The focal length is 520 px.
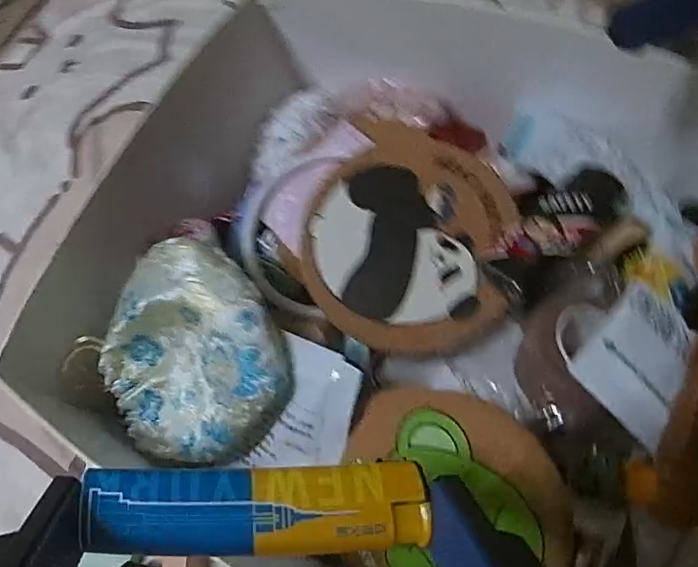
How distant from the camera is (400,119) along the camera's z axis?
26.9 cm

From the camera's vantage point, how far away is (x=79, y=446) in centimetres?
17.0

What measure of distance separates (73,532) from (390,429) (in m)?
0.112

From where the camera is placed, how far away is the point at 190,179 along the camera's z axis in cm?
27.6

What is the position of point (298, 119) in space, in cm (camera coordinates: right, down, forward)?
(-2.8, -10.0, 30.5)

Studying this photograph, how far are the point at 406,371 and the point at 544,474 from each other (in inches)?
3.08

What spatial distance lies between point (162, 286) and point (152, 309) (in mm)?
12

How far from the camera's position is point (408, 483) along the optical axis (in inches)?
4.31

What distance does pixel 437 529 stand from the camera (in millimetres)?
101

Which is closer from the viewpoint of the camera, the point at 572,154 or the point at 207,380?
the point at 207,380

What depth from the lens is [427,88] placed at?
29.1cm

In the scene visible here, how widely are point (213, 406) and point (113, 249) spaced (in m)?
0.103

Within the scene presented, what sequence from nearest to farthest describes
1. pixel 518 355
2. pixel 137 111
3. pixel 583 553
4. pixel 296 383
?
pixel 583 553 → pixel 518 355 → pixel 296 383 → pixel 137 111

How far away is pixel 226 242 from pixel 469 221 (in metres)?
0.125

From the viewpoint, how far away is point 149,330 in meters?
0.215

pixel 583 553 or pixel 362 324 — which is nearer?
pixel 583 553

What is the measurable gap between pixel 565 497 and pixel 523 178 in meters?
0.142

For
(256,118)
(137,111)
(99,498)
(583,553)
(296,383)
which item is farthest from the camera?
(137,111)

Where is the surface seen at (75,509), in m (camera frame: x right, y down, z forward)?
(-0.056, 0.046, 0.089)

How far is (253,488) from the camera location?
0.336 feet

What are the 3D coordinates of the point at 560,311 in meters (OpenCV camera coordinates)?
(0.075, 0.008, 0.173)

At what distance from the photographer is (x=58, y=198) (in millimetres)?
390

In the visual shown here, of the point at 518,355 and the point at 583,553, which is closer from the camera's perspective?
the point at 583,553
